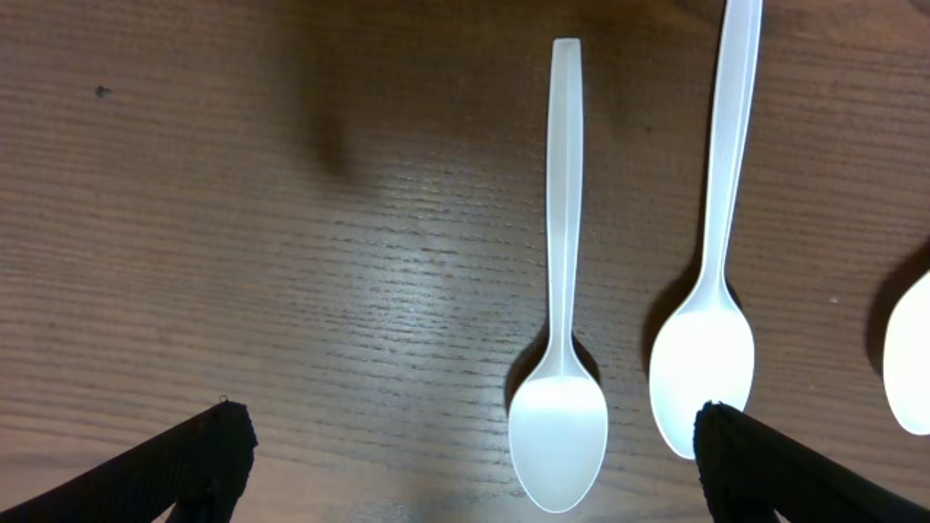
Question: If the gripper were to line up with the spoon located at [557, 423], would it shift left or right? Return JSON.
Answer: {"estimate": "right"}

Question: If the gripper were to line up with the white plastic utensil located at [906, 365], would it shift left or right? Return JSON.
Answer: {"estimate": "right"}

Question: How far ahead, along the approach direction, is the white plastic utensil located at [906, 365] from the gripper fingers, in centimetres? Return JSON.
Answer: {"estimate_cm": 6}

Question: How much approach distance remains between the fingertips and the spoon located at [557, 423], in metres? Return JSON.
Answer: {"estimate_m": 0.06}

